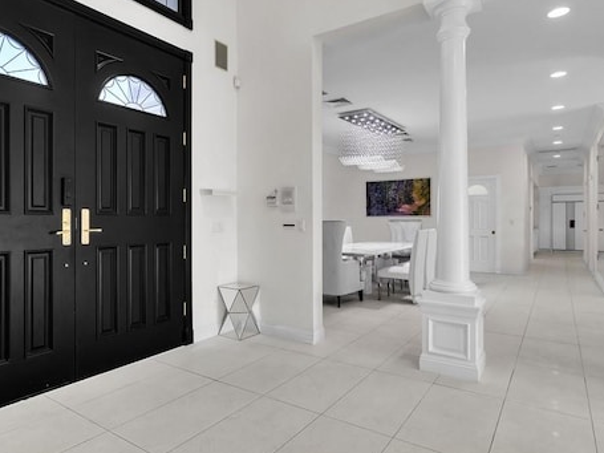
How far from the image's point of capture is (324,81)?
5287mm

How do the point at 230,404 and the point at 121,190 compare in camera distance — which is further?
the point at 121,190

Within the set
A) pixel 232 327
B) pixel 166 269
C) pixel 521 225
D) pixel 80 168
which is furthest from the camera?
pixel 521 225

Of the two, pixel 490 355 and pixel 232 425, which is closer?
pixel 232 425

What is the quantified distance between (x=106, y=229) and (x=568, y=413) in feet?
10.9

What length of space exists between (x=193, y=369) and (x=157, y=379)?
0.30 m

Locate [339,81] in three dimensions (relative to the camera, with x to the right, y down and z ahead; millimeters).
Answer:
(462, -1894, 5283)

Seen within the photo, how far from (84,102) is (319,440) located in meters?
2.74

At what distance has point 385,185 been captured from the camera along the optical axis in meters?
10.4

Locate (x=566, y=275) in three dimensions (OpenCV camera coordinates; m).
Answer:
(5.42, 1.02, 8.87)

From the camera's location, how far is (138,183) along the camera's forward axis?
3211mm

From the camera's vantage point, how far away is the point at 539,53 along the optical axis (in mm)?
4444

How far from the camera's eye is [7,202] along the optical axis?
2.38 m

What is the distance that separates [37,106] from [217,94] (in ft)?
5.98

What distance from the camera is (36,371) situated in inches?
99.3

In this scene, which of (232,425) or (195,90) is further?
(195,90)

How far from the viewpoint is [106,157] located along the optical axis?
2973 mm

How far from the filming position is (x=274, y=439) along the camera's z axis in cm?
213

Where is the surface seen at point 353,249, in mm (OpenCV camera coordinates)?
(807, 365, 6579)

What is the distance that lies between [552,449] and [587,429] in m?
0.40

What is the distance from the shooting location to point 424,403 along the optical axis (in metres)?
2.65

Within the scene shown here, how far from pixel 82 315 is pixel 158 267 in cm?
75

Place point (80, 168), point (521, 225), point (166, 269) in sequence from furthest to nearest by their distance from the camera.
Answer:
1. point (521, 225)
2. point (166, 269)
3. point (80, 168)
